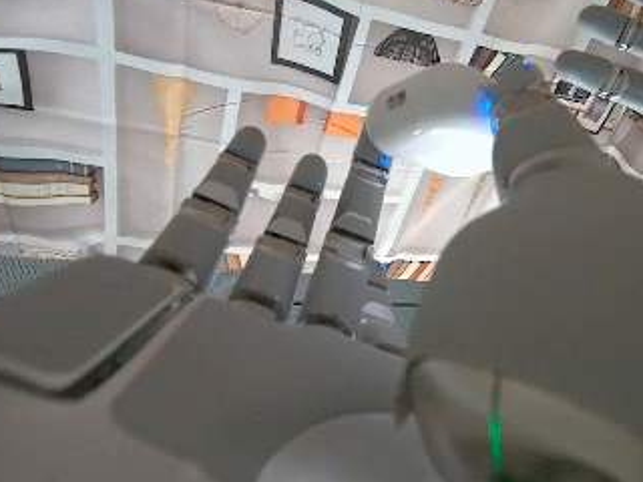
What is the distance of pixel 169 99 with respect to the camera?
0.632m

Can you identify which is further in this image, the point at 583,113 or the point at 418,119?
the point at 583,113

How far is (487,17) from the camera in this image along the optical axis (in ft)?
2.087

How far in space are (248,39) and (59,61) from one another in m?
0.229

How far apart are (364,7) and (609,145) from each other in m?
0.602

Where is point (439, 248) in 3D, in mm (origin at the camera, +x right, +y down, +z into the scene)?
(258, 13, 946)

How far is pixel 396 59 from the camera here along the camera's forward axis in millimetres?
655

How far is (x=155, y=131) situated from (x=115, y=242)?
221 mm

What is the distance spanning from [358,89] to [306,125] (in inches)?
3.81

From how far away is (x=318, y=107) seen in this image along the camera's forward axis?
2.245 ft

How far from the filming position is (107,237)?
2.568 feet

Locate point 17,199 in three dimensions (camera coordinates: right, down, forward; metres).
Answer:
(-0.440, -0.058, 0.702)

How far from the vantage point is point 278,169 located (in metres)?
0.747

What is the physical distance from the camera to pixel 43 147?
0.661 metres

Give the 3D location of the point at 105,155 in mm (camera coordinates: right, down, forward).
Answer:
(-310, -117, 682)

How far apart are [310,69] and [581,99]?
506mm

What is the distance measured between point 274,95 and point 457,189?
397 mm

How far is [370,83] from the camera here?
0.673 meters

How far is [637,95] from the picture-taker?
0.206 meters
